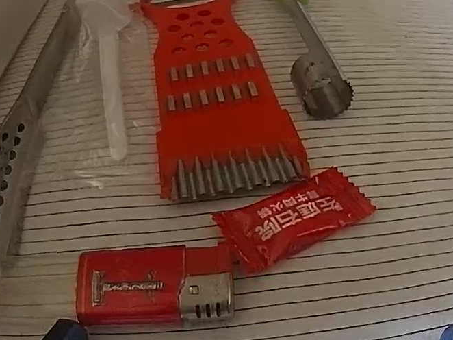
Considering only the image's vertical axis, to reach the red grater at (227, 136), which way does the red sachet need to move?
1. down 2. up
2
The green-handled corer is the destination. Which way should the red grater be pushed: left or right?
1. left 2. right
2
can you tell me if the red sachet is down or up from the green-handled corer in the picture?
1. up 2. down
2
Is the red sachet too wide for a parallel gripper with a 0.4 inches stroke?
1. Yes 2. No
1
